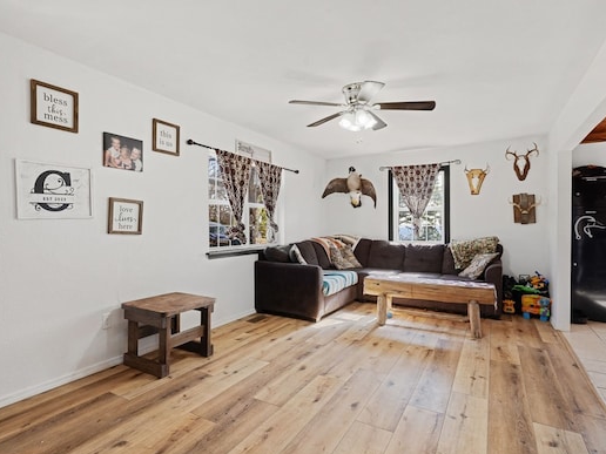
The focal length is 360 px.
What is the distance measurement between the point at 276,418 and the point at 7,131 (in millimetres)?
2460

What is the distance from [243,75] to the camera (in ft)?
9.30

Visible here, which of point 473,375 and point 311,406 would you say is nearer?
point 311,406

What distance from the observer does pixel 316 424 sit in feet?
6.82

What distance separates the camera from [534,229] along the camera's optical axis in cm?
498

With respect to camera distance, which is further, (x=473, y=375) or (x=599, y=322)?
(x=599, y=322)

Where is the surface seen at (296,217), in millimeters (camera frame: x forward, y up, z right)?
(5491, 140, -106)

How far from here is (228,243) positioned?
428 cm

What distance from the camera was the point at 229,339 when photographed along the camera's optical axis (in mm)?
3517

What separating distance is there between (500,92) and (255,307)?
348 centimetres

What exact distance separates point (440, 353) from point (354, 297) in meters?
2.04

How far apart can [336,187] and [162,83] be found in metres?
3.65

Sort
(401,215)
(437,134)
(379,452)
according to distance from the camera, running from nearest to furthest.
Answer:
(379,452) → (437,134) → (401,215)

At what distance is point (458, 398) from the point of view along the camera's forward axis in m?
2.43

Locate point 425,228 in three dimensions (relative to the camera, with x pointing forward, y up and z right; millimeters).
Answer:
(5734, -23, 1918)

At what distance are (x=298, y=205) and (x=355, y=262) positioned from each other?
4.04ft

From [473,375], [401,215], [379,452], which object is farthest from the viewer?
[401,215]

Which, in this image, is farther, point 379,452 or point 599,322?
point 599,322

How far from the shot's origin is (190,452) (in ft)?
5.86

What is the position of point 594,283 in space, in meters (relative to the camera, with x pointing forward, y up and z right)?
(4.26, -0.65, 3.33)

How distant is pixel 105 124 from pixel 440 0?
2.47 metres

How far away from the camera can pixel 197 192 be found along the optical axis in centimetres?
368

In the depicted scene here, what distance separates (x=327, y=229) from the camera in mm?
6425
